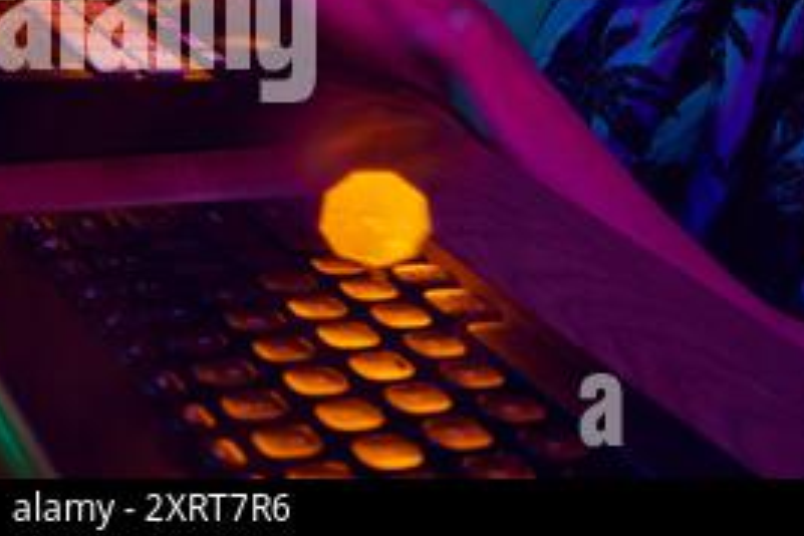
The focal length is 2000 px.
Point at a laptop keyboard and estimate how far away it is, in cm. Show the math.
Position in the image: (299, 347)
Opposite edges: (16, 233), (594, 462)
Span in pixels = sqrt((594 - 16)^2 + (462 - 233)^2) = 622 px
Real span: about 17.0 cm
Depth = focal length * real span / span in pixels = 2000 * 17.0 / 622 = 54.7 cm
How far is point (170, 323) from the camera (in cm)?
55.5
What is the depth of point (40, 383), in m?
0.529
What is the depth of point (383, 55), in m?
0.736
